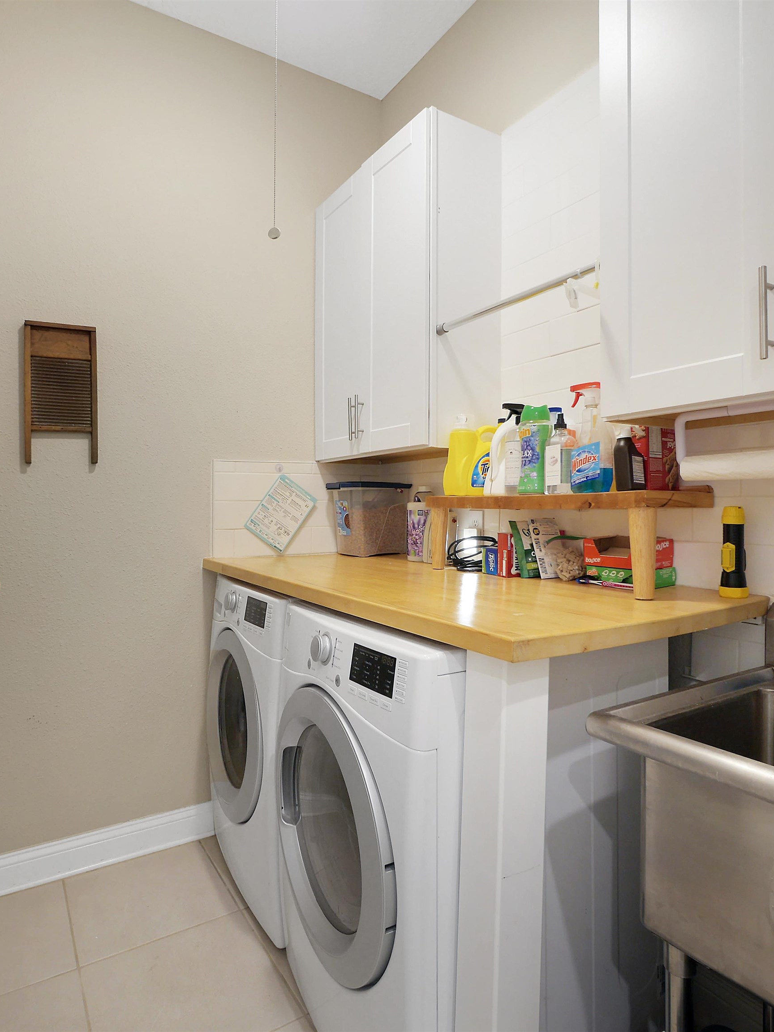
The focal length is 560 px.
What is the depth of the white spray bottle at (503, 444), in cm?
166.3
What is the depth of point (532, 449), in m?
1.529
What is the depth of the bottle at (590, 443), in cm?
142.1
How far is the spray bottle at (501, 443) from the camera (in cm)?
166.3
